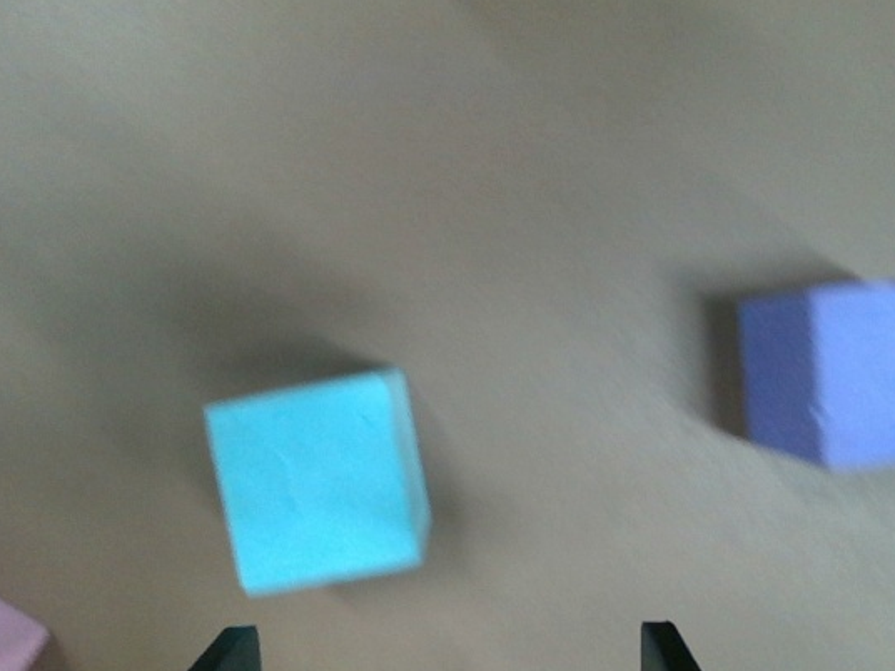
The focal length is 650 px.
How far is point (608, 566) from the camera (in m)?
0.271
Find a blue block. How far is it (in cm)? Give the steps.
Pixel: (867, 376)
Edges: (864, 282), (881, 467)
Size in pixels = sqrt((881 - 864)^2 + (467 - 282)^2) = 186 px
Physical size: about 6.1 cm
Distance from the camera = focal length * physical size / size in pixels = 650 * 6.1 / 186 = 21.3 cm
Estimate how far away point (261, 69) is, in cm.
25.4
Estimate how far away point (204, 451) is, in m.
0.264
